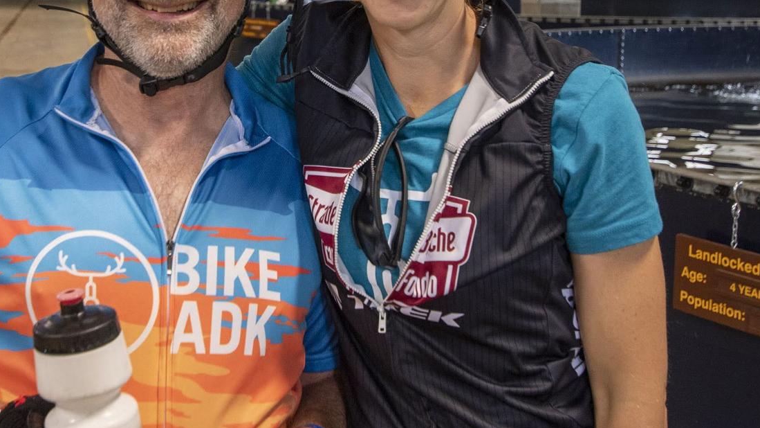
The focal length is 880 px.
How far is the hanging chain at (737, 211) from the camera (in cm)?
254.5
